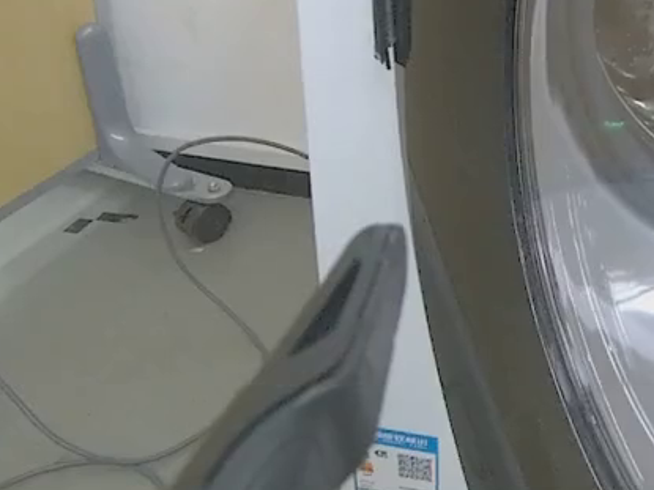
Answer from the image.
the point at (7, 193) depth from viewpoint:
1.07 m
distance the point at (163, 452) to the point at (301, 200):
0.46 m
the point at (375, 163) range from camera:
0.47 m
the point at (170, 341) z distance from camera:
0.96 m
